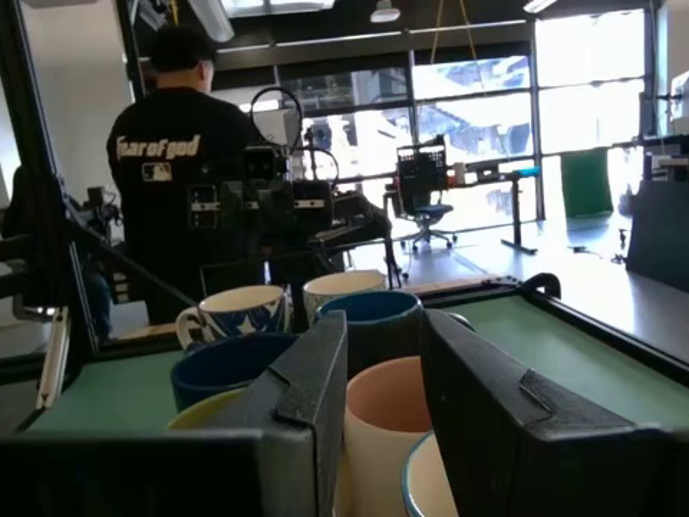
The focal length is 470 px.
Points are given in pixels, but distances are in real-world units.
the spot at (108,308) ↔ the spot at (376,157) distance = 13ft
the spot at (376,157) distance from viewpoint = 15ft
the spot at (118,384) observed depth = 2ft
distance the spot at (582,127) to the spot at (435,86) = 5ft
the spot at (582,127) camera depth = 16ft
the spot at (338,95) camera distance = 15ft
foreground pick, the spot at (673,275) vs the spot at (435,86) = The spot at (673,275)
